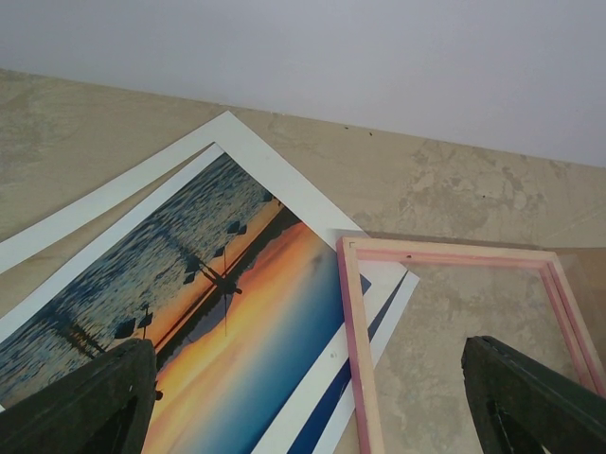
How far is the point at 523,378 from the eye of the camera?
0.225 ft

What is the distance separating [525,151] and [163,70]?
0.593 meters

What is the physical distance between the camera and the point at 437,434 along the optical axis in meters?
0.373

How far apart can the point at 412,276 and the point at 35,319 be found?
0.386m

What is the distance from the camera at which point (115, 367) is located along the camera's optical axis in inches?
3.00

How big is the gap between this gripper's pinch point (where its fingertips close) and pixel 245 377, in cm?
27.2

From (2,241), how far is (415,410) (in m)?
0.426

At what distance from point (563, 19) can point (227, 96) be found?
400mm

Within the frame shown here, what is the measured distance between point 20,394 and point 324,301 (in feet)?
0.895

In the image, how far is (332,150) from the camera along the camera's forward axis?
0.503 metres

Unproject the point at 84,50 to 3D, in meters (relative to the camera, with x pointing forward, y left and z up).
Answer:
(0.395, 0.237, 0.192)

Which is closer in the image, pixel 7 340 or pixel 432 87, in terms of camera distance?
pixel 7 340

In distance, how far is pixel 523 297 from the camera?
0.494 m

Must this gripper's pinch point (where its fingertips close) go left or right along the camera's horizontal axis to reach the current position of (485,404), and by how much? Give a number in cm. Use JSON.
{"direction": "right", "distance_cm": 4.0}

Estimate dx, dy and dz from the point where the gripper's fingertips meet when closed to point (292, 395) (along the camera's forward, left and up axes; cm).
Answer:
(25.0, 1.3, -12.4)

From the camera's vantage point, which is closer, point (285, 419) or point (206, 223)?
point (285, 419)

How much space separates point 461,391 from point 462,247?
175 millimetres

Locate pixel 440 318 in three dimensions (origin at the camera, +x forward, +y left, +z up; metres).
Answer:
(0.437, -0.162, -0.107)

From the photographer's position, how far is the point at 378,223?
1.549 feet

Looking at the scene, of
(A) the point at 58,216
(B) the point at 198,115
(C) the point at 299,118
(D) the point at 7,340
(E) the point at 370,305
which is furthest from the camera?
(C) the point at 299,118

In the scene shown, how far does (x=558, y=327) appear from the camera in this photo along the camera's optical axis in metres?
0.489

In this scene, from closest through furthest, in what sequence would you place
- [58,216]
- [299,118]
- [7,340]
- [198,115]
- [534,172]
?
1. [7,340]
2. [58,216]
3. [198,115]
4. [299,118]
5. [534,172]

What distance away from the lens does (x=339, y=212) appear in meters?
0.459

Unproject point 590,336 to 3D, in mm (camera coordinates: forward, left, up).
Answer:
(498, -390, -147)

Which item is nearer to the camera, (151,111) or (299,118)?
(151,111)

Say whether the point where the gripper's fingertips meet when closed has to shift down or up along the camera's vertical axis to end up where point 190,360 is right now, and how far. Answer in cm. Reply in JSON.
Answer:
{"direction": "down", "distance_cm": 8.6}

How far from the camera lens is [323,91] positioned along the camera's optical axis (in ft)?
1.565
